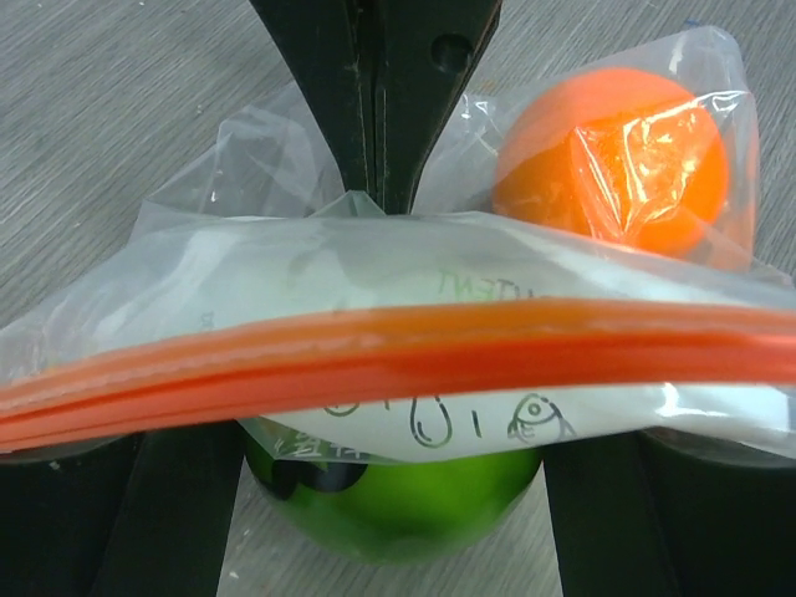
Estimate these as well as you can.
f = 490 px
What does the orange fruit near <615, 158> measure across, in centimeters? roughly 7.3 cm
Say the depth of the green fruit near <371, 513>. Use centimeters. 9.9 cm.
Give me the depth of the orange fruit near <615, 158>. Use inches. The camera is 5.7 in from the orange fruit near <615, 158>.
